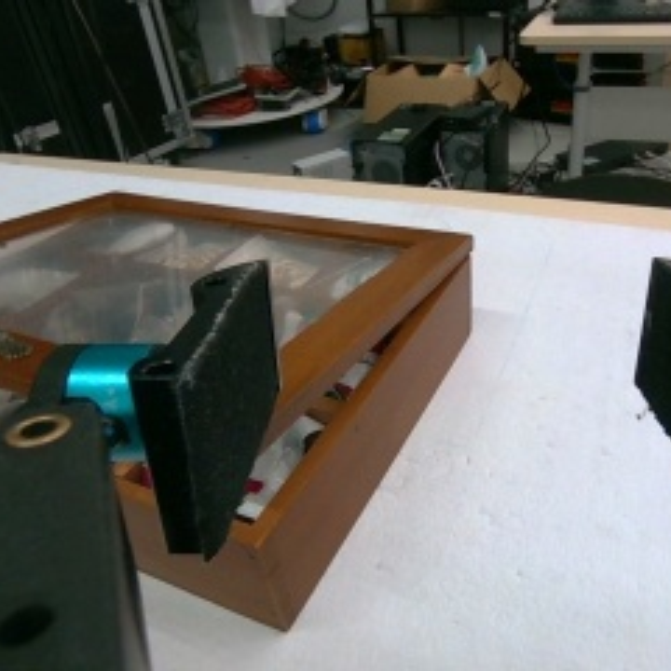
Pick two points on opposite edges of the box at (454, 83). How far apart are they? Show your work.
True span ≈ 63.7 cm
Edge pixels: (367, 93), (517, 77)
Span in pixels = √((517 − 367)² + (93 − 77)²) = 151 px
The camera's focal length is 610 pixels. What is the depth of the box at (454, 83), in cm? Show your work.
Distance = focal length × true span ÷ span in pixels = 610 × 63.7 ÷ 151 = 257.3 cm
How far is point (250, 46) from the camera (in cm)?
293.8
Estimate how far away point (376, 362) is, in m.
0.262
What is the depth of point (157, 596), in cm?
22.7
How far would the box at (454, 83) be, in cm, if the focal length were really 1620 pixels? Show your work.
Distance = focal length × true span ÷ span in pixels = 1620 × 63.7 ÷ 151 = 683.4 cm
